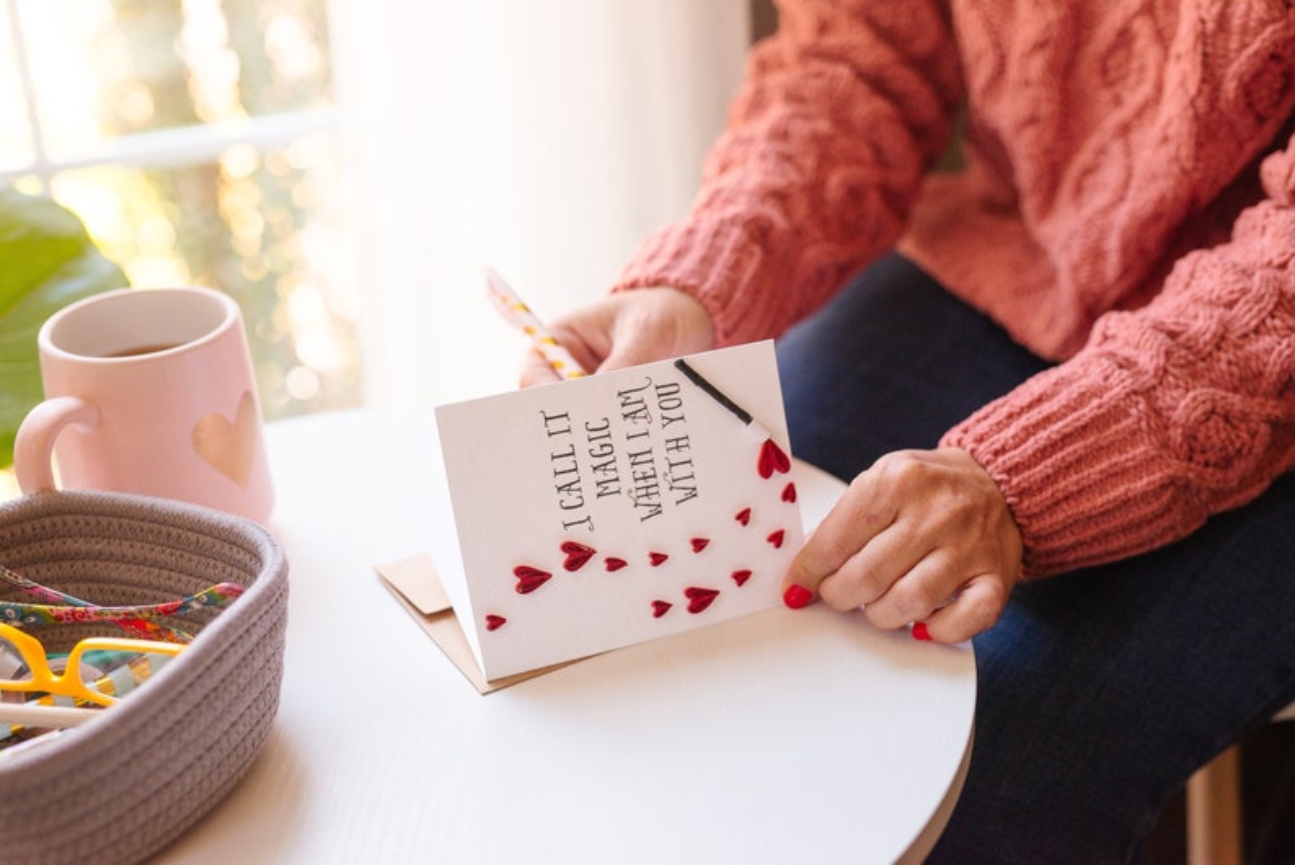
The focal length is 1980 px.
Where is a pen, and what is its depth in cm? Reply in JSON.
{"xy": [532, 327], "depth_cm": 91.6}
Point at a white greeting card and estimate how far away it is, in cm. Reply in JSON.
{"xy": [618, 506], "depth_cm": 81.6}
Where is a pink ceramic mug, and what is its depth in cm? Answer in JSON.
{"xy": [150, 402], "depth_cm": 86.0}
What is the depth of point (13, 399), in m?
0.928
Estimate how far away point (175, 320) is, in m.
0.920
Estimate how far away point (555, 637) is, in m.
0.823
